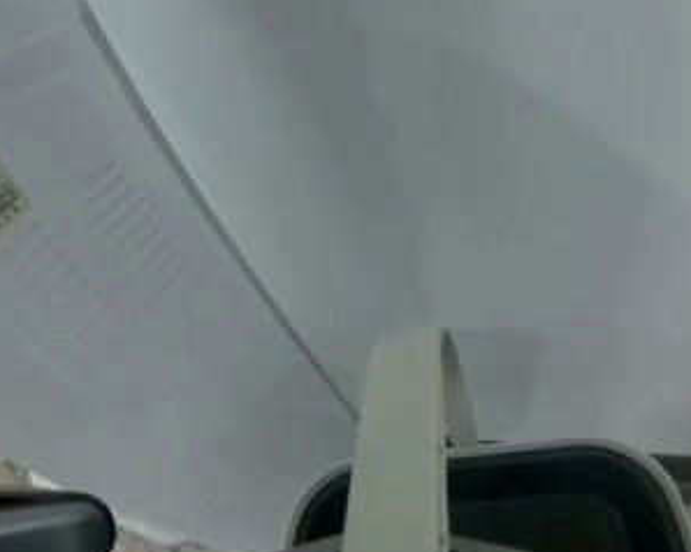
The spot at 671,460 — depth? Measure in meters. I'd estimate 0.348 meters.
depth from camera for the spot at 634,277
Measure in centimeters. The depth is 23.3 centimeters.
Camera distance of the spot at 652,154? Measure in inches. About 7.0 inches.
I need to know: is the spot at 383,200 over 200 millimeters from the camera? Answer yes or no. yes
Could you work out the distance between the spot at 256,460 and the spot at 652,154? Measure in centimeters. Around 49.5 centimeters.
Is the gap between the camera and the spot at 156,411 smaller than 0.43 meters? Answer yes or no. yes
